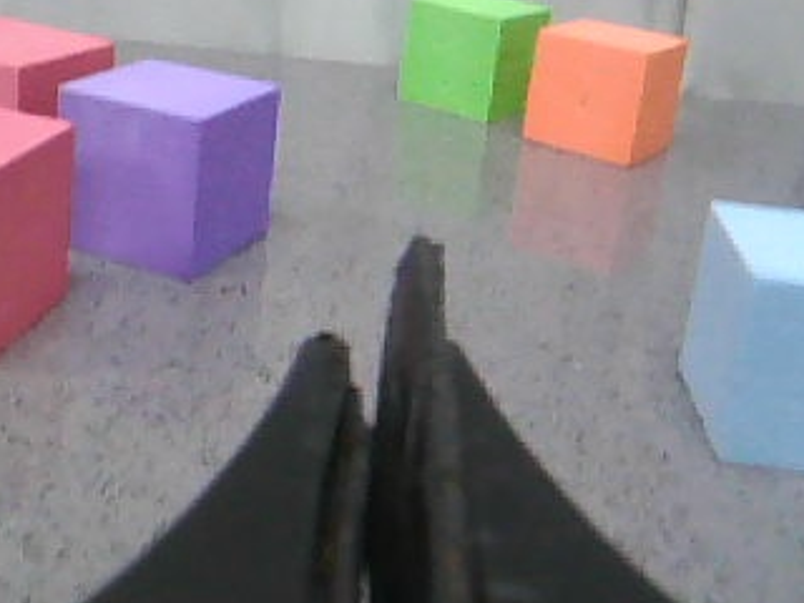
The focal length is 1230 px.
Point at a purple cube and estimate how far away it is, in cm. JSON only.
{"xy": [177, 139], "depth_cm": 42.6}
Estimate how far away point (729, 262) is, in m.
0.369
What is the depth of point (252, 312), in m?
0.421
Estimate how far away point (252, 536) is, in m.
0.082
